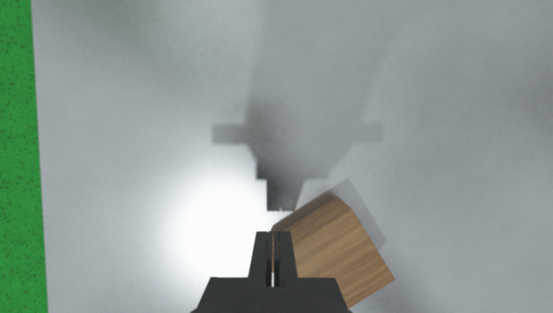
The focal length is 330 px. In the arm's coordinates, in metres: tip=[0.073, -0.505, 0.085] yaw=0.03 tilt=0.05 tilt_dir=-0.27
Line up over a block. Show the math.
Block: pixel (338, 252)
Where the gripper would land: (269, 222)
Gap right in the picture: about 0.037 m
Gap up in the picture: about -0.007 m
Picture right, in the arm's axes = (cos(yaw), sin(yaw)) = (cos(0.03), sin(0.03)) = (1.000, 0.030)
Picture up, in the arm's axes = (-sin(yaw), cos(yaw)) = (-0.030, 1.000)
Move = gap right * picture right + gap up * picture up = 0.037 * (1.000, 0.030) + (-0.007) * (-0.030, 1.000) = (0.037, -0.006) m
Target = tip + move = (0.073, -0.505) + (0.037, -0.006) = (0.110, -0.511) m
Length of the move = sqrt(0.037^2 + (-0.006)^2) = 0.037 m
Already lined up (within 0.02 m)? 0.037 >= 0.02, so no
